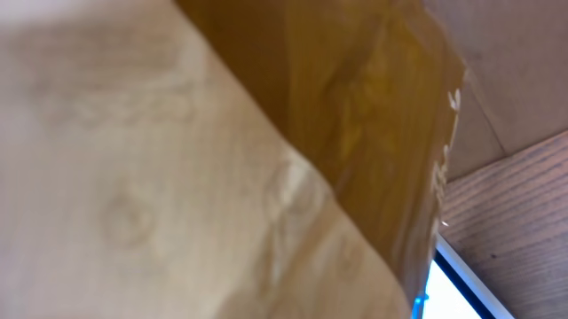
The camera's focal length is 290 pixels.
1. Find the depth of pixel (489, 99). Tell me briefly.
Around 22 centimeters.
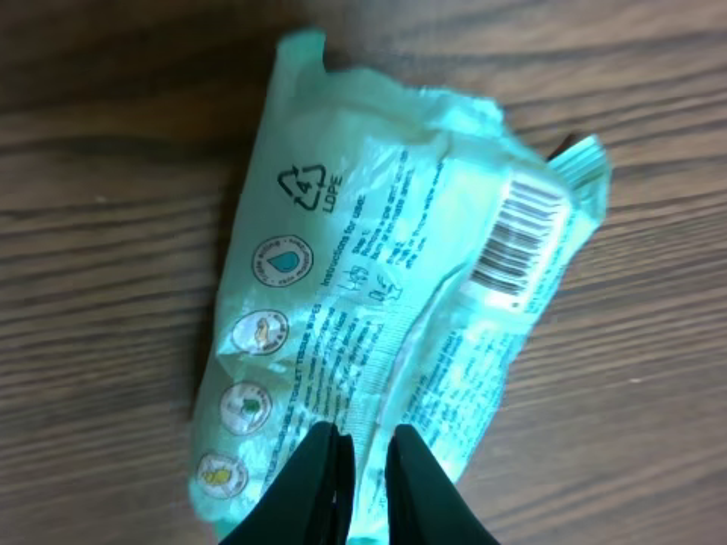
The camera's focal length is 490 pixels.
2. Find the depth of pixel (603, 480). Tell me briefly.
Around 19 centimeters.
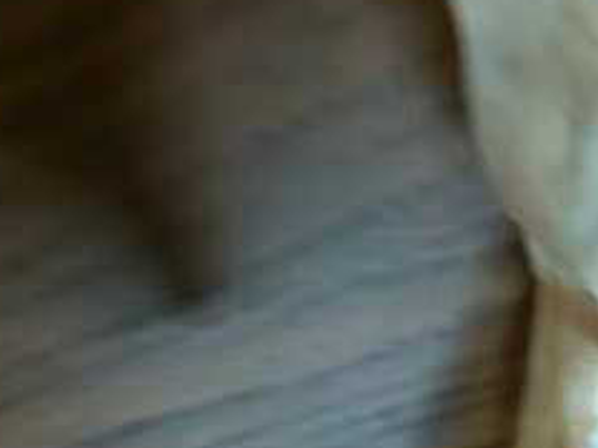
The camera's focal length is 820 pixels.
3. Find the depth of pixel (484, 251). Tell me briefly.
Around 12 centimeters.
